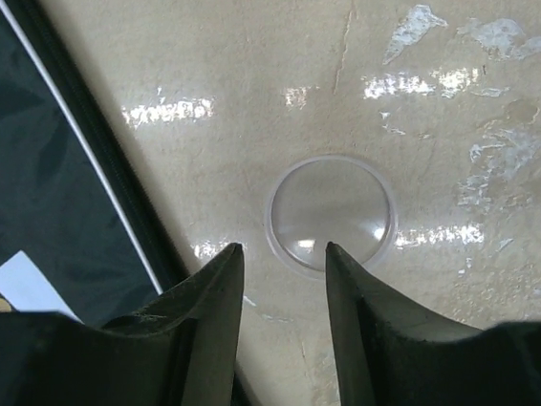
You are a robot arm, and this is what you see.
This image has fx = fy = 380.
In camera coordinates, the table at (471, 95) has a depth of 16.7 centimetres.
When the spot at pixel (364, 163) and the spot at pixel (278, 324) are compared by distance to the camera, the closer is the spot at pixel (364, 163).
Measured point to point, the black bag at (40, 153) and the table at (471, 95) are 20.9 centimetres apart.
